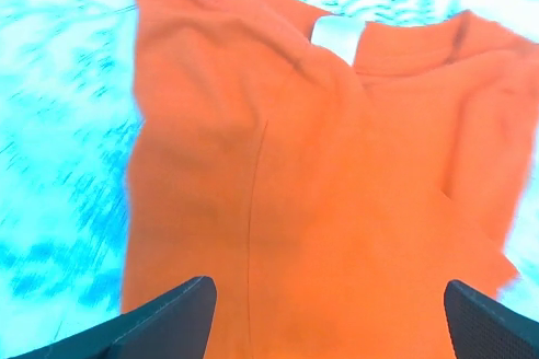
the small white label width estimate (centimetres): 2.8
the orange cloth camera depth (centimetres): 26.3
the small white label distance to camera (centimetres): 25.4
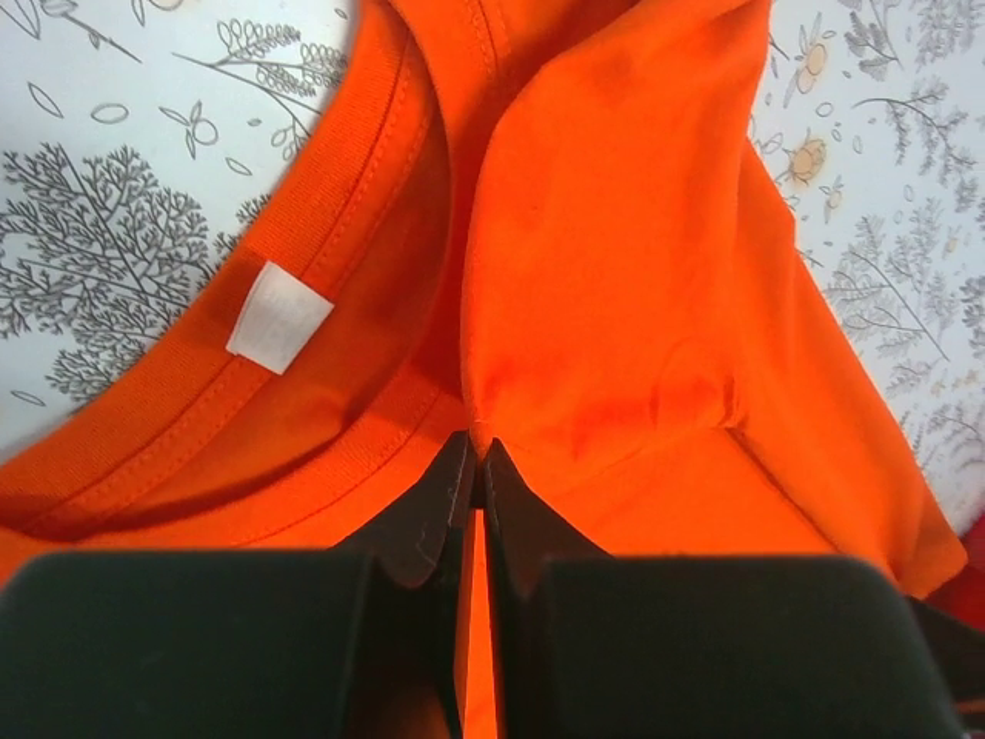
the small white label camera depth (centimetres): 16.4
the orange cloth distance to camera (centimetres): 18.3
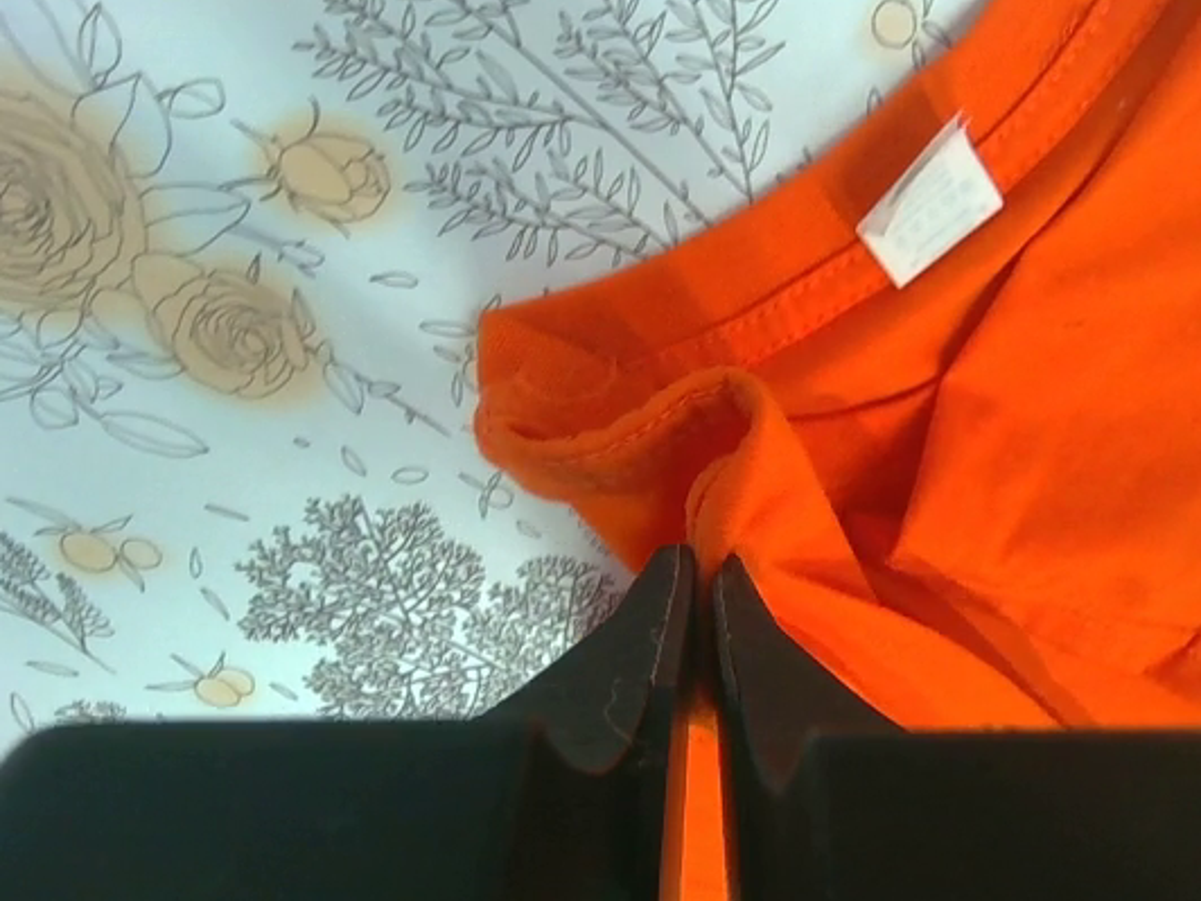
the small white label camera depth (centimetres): 16.6
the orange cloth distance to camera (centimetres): 20.2
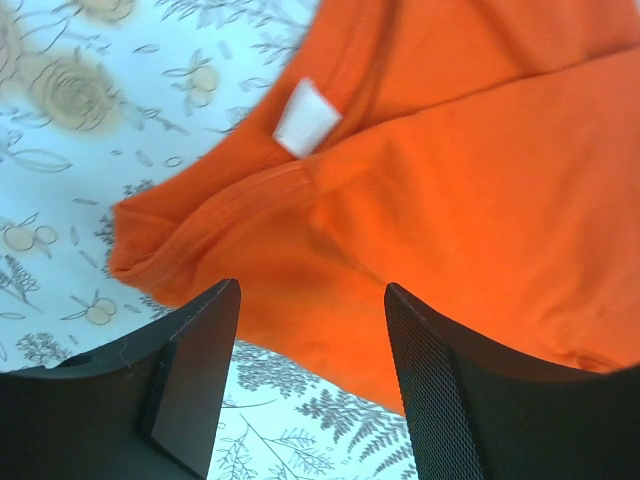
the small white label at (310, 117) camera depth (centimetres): 16.7
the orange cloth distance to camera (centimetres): 18.8
